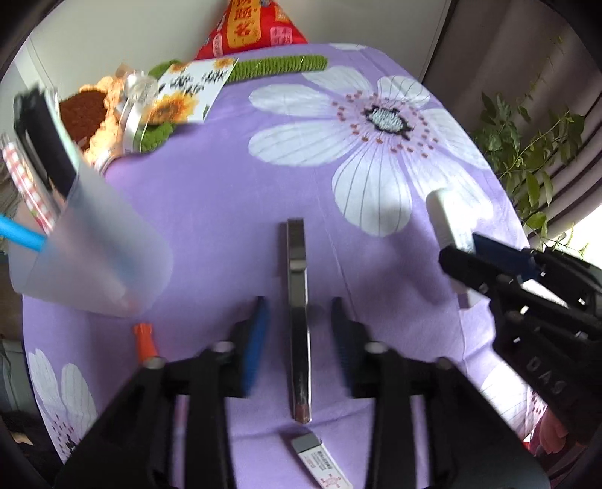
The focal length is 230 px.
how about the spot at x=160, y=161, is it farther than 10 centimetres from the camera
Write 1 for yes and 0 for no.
1
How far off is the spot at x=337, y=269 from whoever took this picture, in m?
0.140 metres.
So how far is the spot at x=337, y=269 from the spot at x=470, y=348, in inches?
4.6 inches.
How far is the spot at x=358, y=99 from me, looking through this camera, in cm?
20.3 centimetres.
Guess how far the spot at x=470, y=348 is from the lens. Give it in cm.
12.0 centimetres.
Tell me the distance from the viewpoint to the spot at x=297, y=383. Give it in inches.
4.4 inches.
